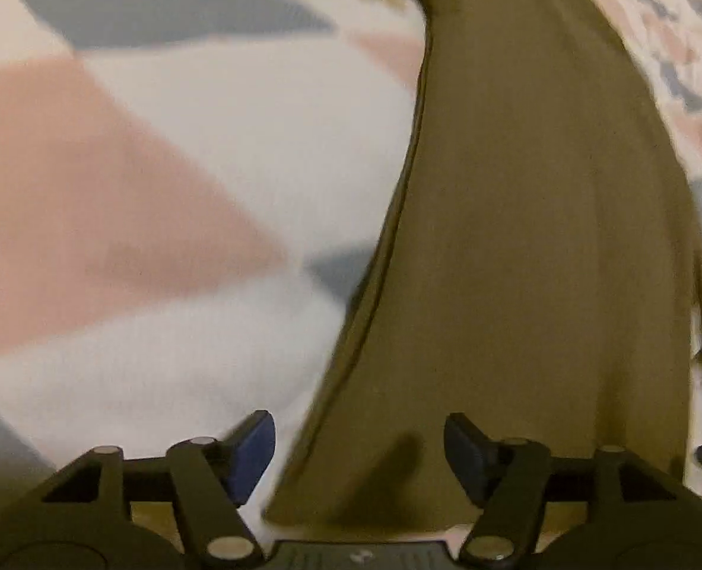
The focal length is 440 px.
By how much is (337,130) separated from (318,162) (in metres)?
0.021

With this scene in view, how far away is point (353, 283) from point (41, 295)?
0.119 metres

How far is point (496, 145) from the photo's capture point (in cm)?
22.5

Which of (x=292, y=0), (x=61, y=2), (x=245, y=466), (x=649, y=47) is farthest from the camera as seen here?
(x=649, y=47)

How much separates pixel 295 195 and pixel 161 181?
53mm

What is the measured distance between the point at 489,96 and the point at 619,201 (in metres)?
0.132

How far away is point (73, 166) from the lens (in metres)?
0.132

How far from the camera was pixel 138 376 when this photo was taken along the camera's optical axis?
13.2 cm

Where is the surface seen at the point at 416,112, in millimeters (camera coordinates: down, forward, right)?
(-89, 214, 33)

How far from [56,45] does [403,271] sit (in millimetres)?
181

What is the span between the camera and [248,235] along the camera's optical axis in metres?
0.160

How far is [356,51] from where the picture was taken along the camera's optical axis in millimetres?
204

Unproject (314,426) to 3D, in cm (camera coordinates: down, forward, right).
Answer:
(5.2, 15.6, -1.4)

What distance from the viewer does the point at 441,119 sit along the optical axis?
0.703 feet

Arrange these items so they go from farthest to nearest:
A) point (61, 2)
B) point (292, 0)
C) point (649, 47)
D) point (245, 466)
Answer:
point (649, 47)
point (292, 0)
point (61, 2)
point (245, 466)

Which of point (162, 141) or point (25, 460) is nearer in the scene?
point (25, 460)

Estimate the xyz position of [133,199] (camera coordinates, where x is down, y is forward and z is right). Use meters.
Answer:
(-0.031, 0.142, -0.078)

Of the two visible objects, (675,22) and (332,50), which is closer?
(332,50)

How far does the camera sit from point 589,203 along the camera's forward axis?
25.4 centimetres

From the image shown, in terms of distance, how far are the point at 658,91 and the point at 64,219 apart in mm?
650

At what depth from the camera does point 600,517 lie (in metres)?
0.058

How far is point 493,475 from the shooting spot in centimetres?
9.0

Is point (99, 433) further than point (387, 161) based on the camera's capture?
No
